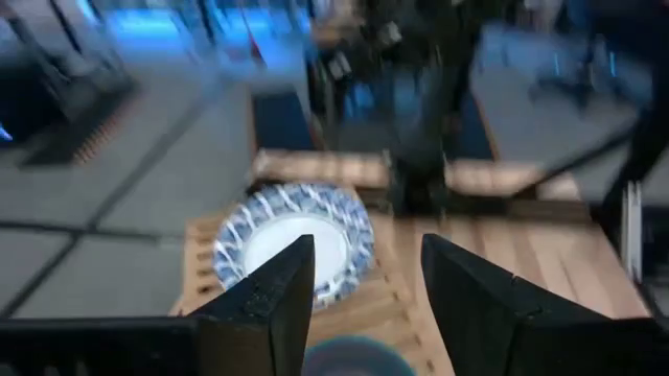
Between the surface at (234,186) and the surface at (152,117), which is further from where the shot was taken? -> The surface at (152,117).
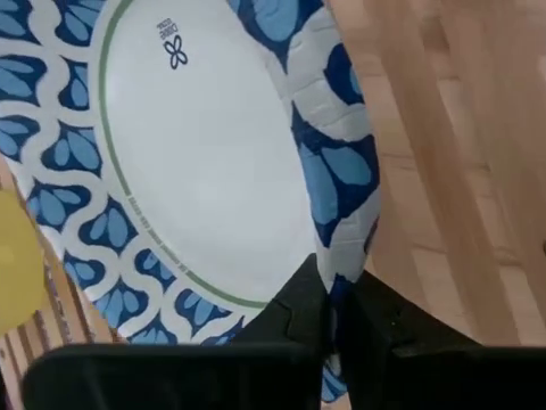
Between the surface at (79,101) and the surface at (462,244), which is further from where the shot was taken? -> The surface at (79,101).
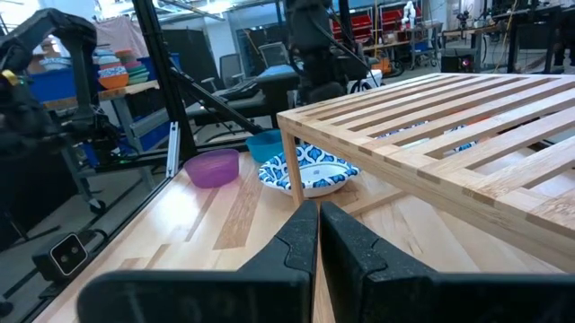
Between the surface at (296,21) and the surface at (456,58), which is further from where the shot was taken? -> The surface at (456,58).
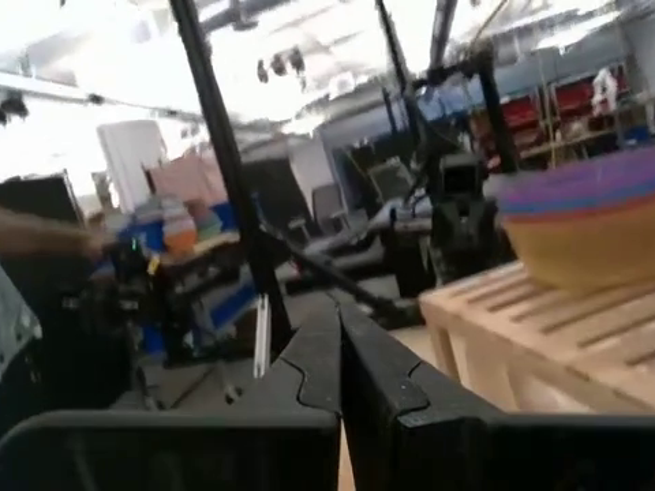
Between the surface at (188,341) and the surface at (36,188), which is further from where the shot was taken? -> The surface at (36,188).
